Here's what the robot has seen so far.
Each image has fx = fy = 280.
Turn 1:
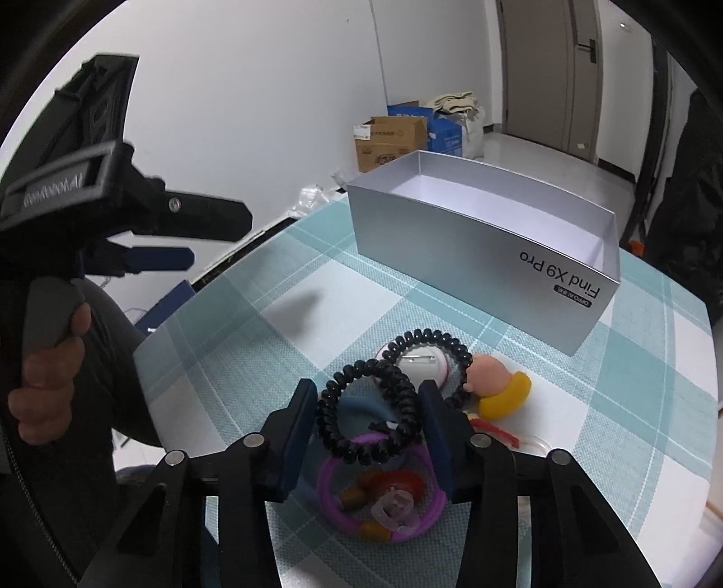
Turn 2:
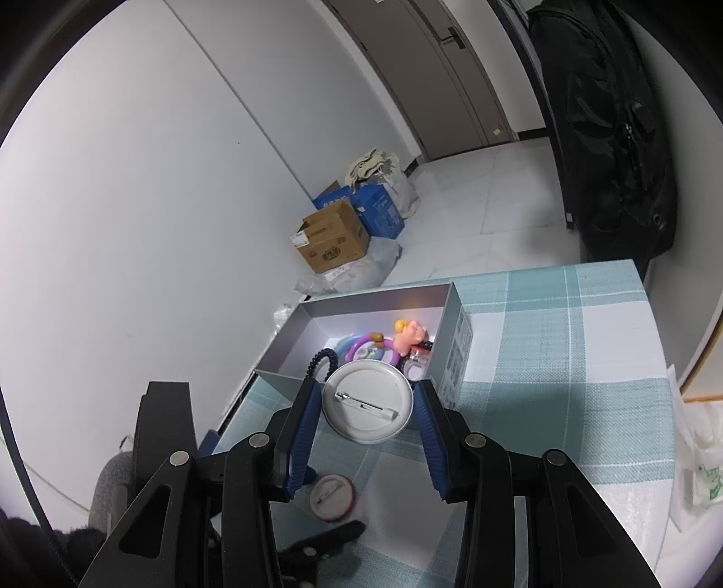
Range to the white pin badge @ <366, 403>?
12.2 cm.
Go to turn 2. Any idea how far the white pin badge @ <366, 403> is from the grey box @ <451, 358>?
9.1 cm.
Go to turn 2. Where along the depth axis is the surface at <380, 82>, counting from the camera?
172.5 cm.
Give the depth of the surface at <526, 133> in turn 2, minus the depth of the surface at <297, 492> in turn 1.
148.5 cm.
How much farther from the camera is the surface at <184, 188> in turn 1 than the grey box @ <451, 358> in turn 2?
47.1 cm.
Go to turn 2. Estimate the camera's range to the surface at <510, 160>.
147.8 cm.
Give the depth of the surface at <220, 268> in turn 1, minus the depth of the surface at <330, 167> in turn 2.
-53.0 cm.
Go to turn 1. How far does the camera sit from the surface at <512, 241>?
12.0 cm.
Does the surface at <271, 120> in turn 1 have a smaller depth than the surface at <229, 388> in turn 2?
Yes.
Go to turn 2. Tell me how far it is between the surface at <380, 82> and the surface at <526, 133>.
125.9 cm.
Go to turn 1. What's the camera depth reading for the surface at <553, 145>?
157.9 cm.
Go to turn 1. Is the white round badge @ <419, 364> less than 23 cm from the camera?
Yes.
